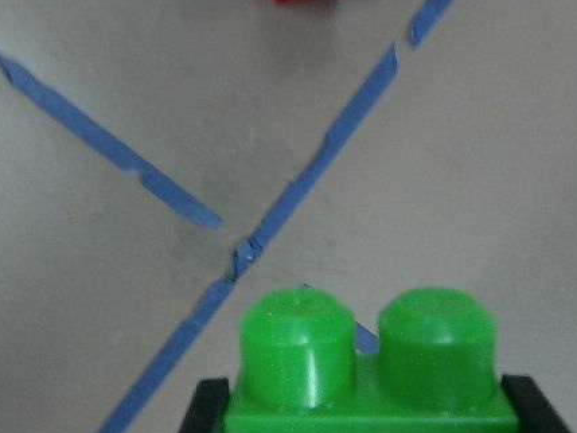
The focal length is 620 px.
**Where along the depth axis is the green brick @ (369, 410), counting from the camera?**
0.136 metres.

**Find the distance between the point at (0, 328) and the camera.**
0.288 metres.

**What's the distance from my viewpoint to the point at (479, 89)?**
0.282 metres.

